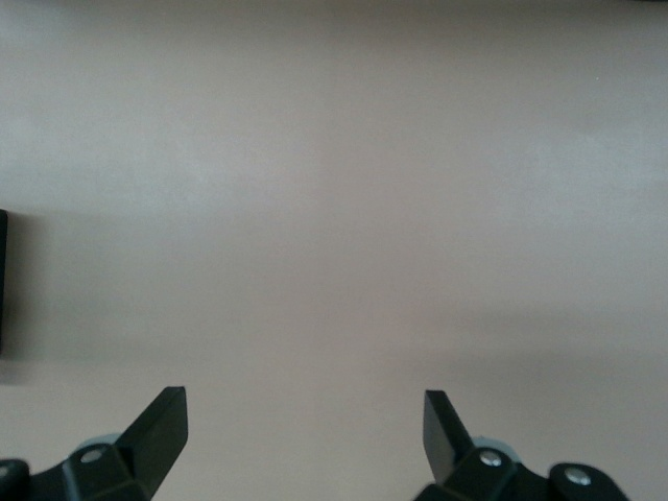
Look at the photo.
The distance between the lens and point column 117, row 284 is 58 cm.
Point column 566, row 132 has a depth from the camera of 54 cm.
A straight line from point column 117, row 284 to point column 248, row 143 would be 28 cm long.
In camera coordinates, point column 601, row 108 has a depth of 53 cm.
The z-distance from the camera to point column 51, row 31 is 56 cm.
